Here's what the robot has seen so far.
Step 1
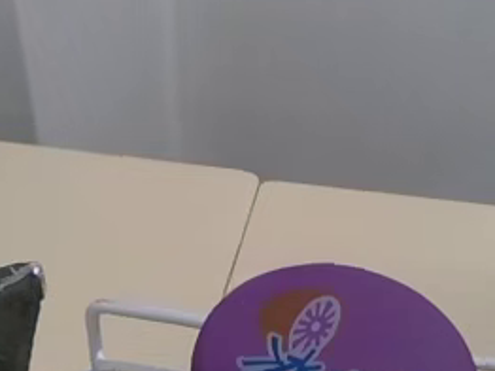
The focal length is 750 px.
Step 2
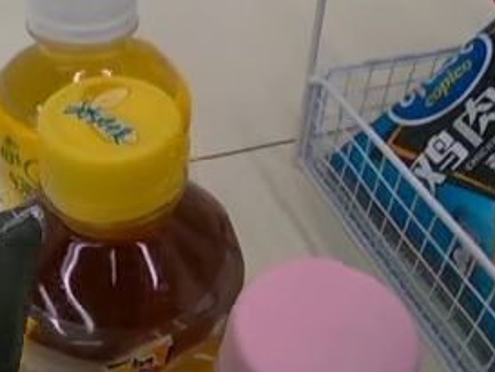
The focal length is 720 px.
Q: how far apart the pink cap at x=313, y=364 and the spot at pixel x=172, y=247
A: 6.6 centimeters.
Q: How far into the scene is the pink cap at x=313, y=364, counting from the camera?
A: 9.9 centimeters.
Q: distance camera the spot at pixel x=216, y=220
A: 17.4 centimeters.
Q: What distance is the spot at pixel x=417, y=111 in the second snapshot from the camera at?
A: 29.8 centimeters.
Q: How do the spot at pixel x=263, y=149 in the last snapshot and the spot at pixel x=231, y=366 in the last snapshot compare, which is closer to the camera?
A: The spot at pixel x=231, y=366 in the last snapshot.
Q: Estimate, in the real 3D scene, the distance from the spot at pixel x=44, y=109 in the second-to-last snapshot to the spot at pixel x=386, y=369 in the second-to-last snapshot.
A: 79.4 centimeters.
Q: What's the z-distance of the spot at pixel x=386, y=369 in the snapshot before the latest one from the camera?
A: 7.1 centimeters.
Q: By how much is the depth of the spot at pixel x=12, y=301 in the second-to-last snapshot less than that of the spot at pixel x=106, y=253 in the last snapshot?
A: 6.7 centimeters.
